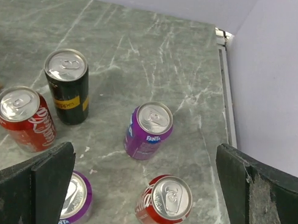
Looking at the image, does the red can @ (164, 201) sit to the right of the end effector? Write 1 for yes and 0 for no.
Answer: 1
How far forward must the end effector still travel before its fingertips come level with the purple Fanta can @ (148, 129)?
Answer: Approximately 4.8 in.
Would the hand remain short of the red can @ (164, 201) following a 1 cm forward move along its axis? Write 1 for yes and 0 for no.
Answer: 1
